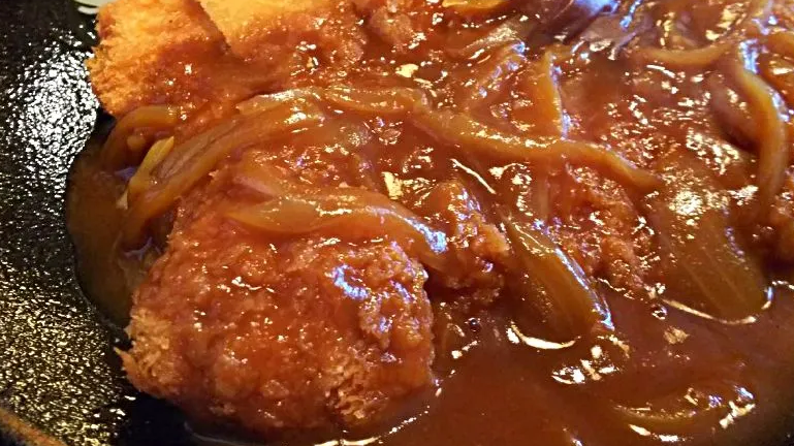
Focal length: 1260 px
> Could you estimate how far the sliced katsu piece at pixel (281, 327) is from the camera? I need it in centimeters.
It's about 29.9 cm away.
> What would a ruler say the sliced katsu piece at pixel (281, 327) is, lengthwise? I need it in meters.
It measures roughly 0.072 m.
